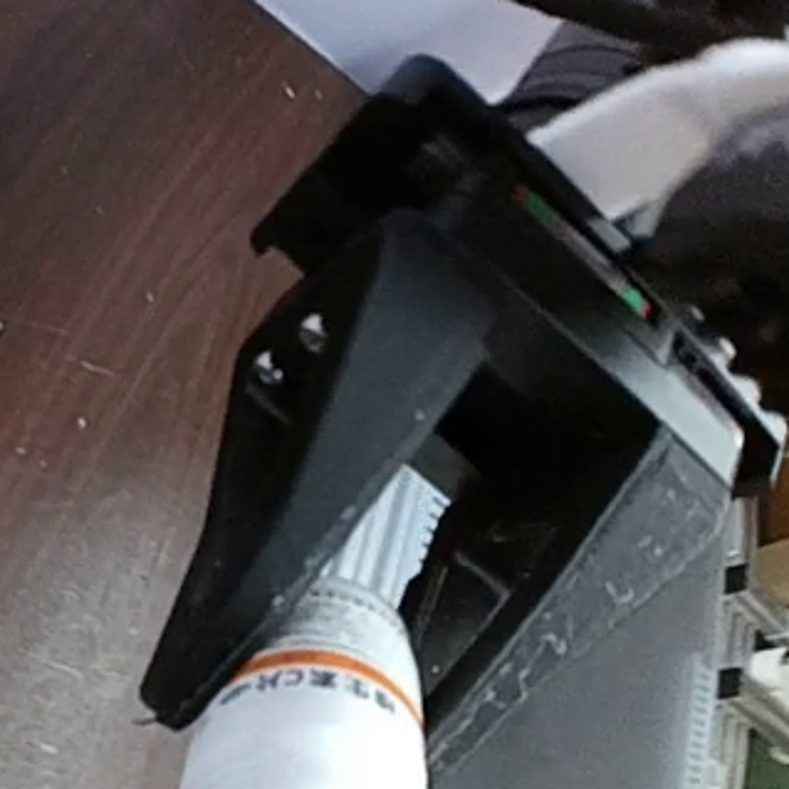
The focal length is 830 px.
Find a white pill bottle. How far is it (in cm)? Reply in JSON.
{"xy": [305, 785], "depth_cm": 9.0}
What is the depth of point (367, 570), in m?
0.128
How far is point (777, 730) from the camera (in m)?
0.729
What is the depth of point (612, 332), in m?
0.121
